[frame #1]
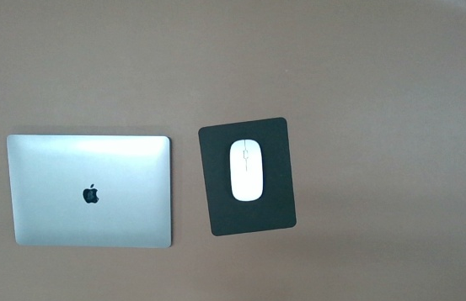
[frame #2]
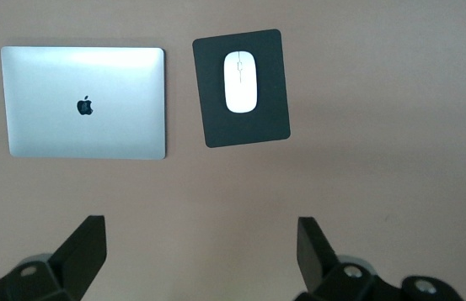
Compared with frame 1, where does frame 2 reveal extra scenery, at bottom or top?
bottom
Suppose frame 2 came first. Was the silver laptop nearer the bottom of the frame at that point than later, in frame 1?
no
